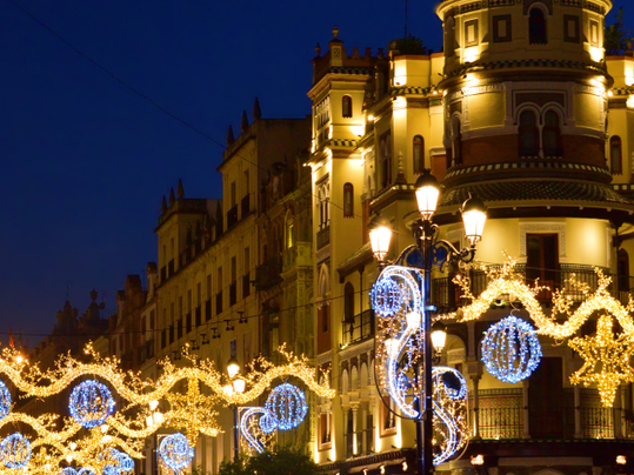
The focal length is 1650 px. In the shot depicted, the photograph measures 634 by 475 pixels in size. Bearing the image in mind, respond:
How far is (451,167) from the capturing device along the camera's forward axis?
153ft

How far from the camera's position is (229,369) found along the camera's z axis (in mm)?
41668

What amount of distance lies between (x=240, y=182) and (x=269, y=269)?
8.41 meters

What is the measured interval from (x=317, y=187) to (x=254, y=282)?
27.7ft

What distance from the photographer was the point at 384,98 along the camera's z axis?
50.2 meters

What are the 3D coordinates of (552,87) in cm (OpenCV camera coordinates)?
(641, -409, 4547)

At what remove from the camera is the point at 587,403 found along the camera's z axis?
147ft

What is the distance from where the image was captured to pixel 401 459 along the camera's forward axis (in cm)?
4766

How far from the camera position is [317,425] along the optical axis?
186 ft

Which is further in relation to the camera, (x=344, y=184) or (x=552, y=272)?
(x=344, y=184)

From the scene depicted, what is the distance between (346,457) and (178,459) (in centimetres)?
560

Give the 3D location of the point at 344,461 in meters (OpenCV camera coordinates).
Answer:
(0.86, 7.16, 52.71)

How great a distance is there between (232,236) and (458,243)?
2550 cm

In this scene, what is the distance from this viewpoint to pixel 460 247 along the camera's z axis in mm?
45527

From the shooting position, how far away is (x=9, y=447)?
179 feet

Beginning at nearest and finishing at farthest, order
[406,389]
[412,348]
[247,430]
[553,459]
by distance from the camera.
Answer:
1. [412,348]
2. [406,389]
3. [553,459]
4. [247,430]

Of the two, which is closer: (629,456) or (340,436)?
(629,456)

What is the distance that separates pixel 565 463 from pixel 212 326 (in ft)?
98.2

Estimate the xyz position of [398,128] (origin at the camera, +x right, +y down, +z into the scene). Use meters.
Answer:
(2.40, -3.22, 49.10)

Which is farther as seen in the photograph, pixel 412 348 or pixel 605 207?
pixel 605 207

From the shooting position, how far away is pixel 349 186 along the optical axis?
5455 centimetres

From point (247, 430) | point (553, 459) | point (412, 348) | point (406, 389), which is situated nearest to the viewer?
point (412, 348)

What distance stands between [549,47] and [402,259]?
2121 centimetres
